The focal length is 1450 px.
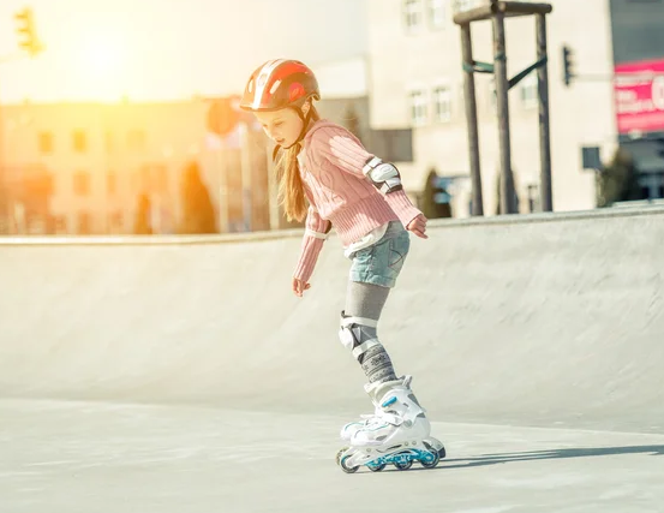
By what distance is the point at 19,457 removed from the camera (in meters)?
6.94

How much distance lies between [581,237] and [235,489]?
420 centimetres

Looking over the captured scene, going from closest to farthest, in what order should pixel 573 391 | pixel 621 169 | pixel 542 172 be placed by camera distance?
pixel 573 391 → pixel 542 172 → pixel 621 169

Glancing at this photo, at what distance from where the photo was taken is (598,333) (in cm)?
850

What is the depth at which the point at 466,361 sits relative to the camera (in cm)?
882

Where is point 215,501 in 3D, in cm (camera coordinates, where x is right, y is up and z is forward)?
(-44, -92, 546)

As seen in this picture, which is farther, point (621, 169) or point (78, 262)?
point (621, 169)

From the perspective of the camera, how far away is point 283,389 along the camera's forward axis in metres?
9.13

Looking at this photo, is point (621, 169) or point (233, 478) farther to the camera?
point (621, 169)

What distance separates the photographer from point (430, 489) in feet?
18.1

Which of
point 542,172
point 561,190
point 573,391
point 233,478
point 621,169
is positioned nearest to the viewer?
point 233,478

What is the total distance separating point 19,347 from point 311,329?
2856 mm

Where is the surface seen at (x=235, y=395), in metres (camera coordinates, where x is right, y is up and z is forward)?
(-0.61, -0.89, 9.21)

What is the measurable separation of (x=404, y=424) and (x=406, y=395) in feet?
0.44

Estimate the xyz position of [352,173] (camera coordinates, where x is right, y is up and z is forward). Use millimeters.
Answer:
(88, 356, 6221)

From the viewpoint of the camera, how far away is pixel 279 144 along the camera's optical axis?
21.6 ft

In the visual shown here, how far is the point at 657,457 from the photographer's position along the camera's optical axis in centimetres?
594

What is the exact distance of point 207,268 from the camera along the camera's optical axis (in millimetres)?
11639

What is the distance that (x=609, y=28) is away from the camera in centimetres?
5151

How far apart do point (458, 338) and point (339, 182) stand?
10.1 feet

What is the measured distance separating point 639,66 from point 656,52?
3500 millimetres

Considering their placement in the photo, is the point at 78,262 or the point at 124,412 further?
the point at 78,262

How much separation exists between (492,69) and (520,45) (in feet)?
136
